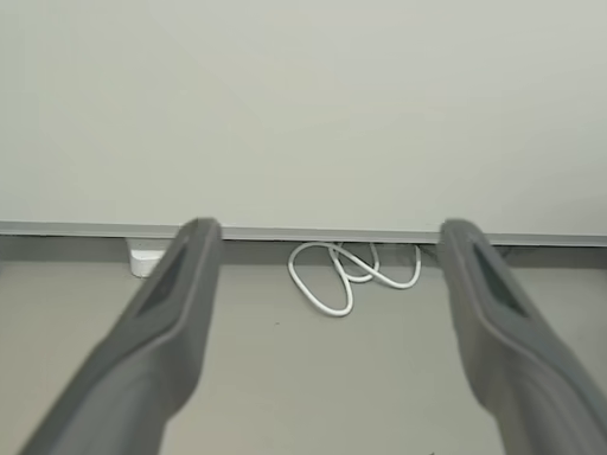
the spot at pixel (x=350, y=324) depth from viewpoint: 77 centimetres
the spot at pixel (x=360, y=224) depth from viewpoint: 81 centimetres
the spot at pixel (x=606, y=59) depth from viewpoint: 68 centimetres
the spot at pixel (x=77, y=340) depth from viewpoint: 72 centimetres
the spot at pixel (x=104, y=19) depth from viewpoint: 63 centimetres
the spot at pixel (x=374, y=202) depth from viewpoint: 78 centimetres
